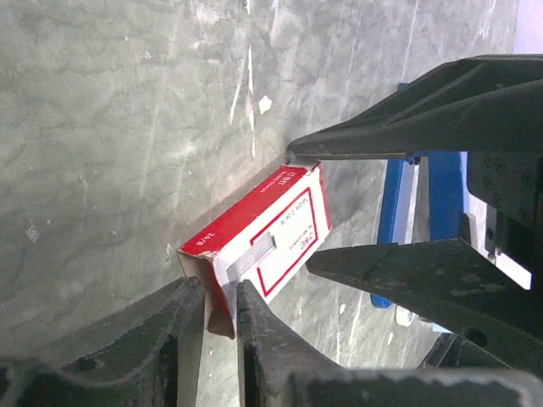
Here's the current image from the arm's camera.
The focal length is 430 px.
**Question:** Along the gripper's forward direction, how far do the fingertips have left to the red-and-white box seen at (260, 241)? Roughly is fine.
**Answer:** 0.02m

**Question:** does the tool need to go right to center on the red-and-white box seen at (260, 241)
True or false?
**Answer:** True

